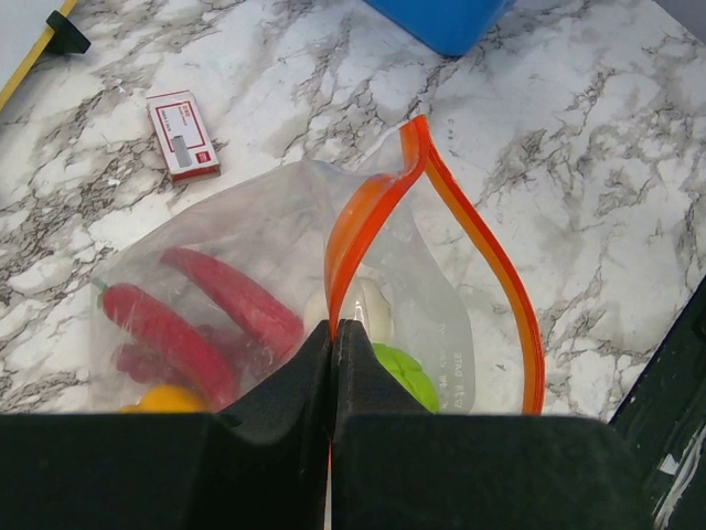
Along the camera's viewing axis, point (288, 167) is 39.2 cm out.
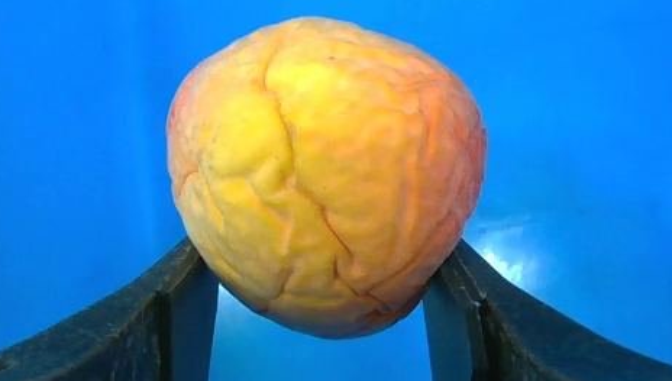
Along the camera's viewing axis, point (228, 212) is 9.9 cm out.
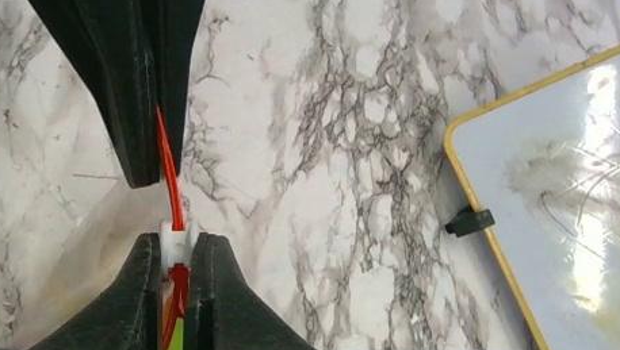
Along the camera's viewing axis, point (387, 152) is 50.1 cm out.
